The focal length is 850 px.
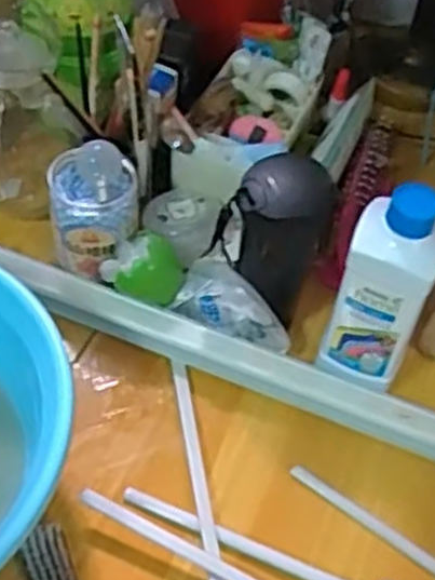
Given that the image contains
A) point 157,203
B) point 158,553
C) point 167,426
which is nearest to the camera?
point 158,553

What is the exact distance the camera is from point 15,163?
0.965 metres

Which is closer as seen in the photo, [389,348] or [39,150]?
[389,348]

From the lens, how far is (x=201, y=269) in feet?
2.705

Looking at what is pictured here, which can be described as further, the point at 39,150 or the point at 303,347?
the point at 39,150

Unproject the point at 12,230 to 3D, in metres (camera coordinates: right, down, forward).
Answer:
(-0.221, -0.064, 0.932)

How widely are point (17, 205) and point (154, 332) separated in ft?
0.782

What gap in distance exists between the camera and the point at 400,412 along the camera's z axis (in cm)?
78.0

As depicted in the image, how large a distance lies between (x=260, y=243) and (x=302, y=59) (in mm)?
261

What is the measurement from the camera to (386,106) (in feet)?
3.539

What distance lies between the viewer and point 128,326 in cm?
81.5

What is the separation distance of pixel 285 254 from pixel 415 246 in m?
0.144

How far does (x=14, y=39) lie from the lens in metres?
0.796

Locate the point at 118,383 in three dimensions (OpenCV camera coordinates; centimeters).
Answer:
(-9.3, 8.8, 81.0)

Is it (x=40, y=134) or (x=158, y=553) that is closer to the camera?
(x=158, y=553)

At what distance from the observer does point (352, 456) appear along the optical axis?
0.780 meters

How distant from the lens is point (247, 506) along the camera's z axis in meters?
0.750

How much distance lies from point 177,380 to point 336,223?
244mm

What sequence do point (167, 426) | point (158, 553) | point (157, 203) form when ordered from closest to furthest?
point (158, 553) < point (167, 426) < point (157, 203)

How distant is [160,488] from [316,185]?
0.301 metres

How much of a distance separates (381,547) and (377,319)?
0.196 metres

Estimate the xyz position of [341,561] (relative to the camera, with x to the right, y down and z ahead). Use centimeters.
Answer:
(10.6, 23.0, 72.4)

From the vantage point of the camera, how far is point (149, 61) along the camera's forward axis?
84.1 cm
